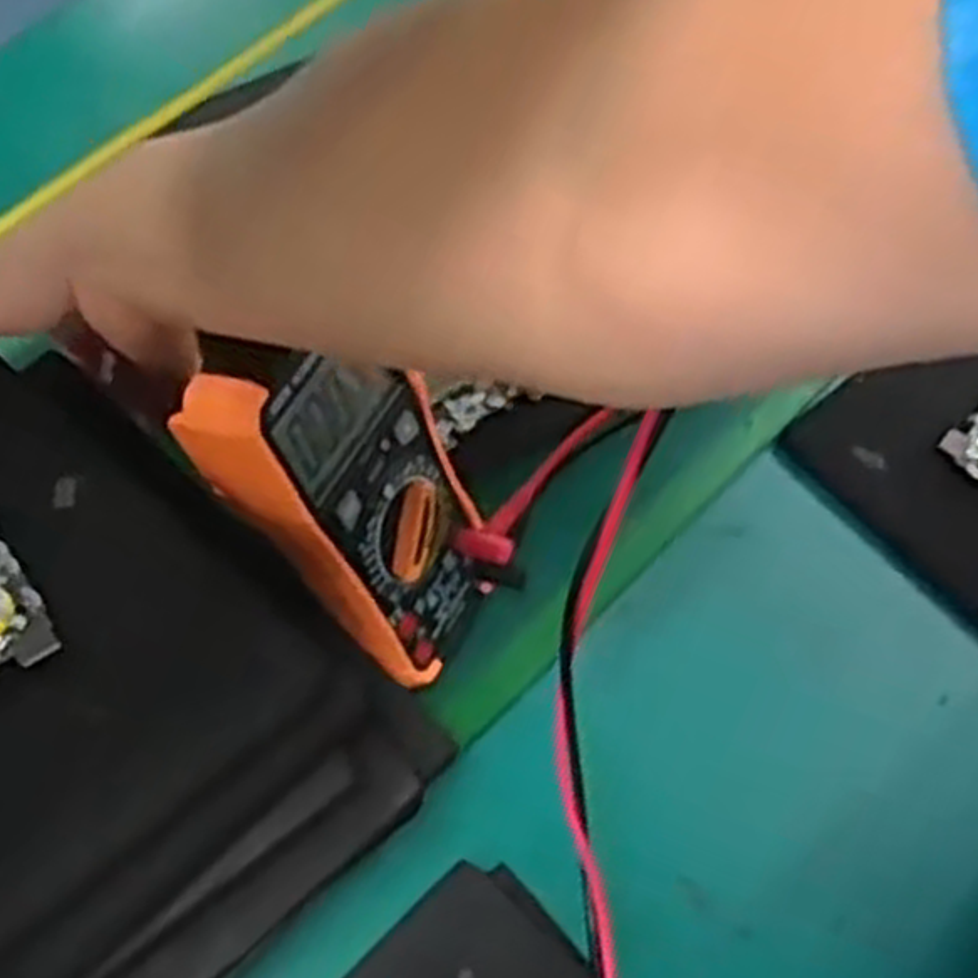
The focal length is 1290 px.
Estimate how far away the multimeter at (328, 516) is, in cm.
51.0
